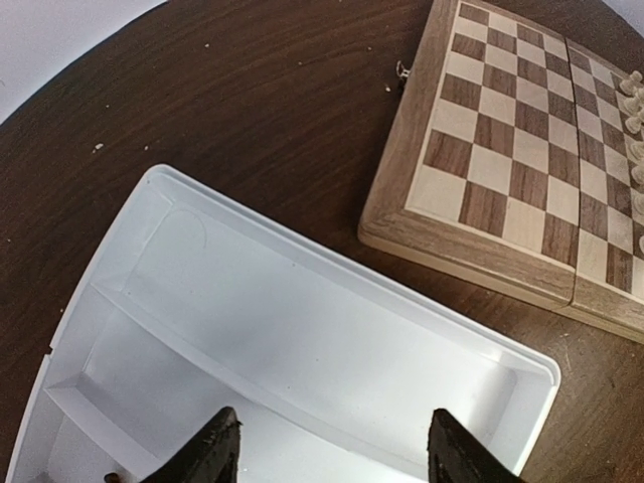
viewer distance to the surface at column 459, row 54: 0.23 metres
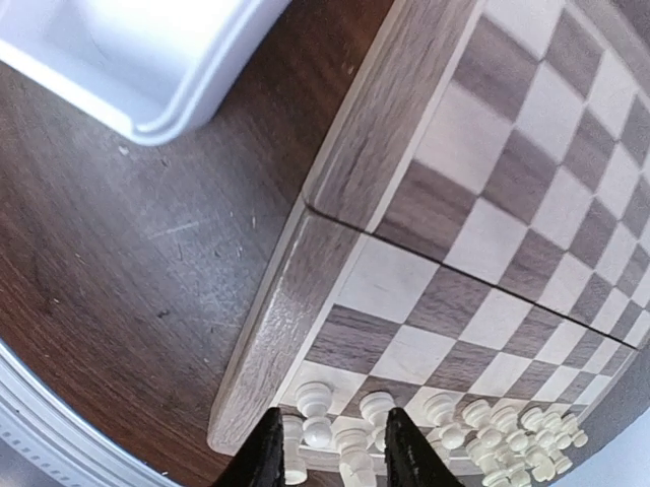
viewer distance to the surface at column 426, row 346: 0.14 metres
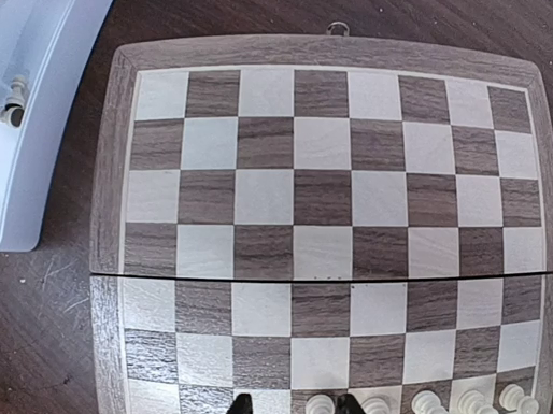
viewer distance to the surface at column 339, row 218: 0.19 metres
